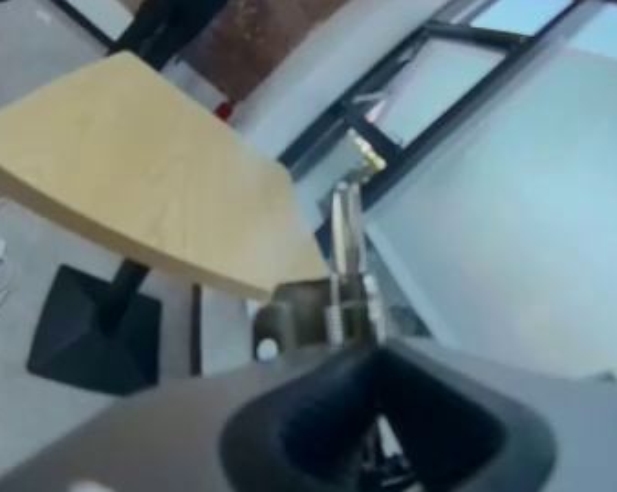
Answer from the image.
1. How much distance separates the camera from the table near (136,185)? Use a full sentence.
Relative to the camera, the table near (136,185) sits at a depth of 37.9 cm.
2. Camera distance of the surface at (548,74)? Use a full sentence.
The depth of the surface at (548,74) is 74.9 cm.
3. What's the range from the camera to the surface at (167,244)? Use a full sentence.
Relative to the camera, the surface at (167,244) sits at a depth of 35.7 cm.
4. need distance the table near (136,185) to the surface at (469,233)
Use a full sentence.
The table near (136,185) and the surface at (469,233) are 92.6 cm apart.
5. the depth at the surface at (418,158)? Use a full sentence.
The camera depth at the surface at (418,158) is 102.6 cm.
